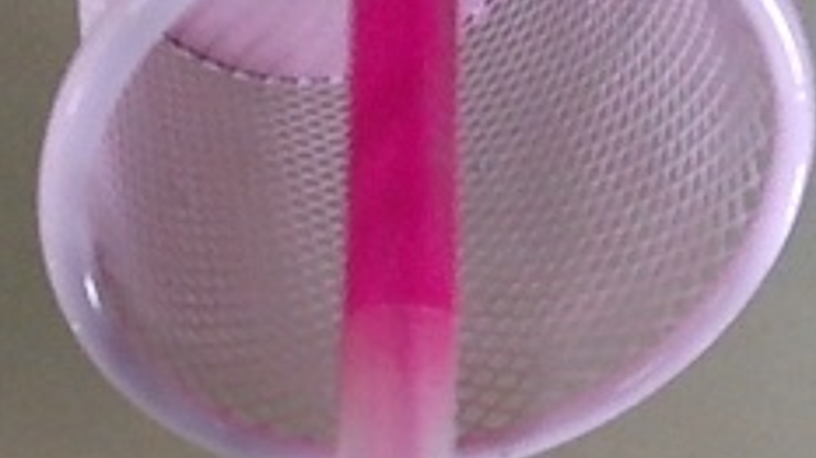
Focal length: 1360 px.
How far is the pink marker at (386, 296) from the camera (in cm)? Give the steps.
Actual size ≈ 1.2 cm
Edge pixels: (345, 296), (457, 297)
Size in the image = √((457 − 345)² + (297 − 296)²) = 112 px
Depth = focal length × actual size ÷ size in the image = 1360 × 1.2 ÷ 112 = 14.6 cm
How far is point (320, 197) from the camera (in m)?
0.221
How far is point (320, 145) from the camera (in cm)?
23.1
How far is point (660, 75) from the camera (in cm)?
18.7
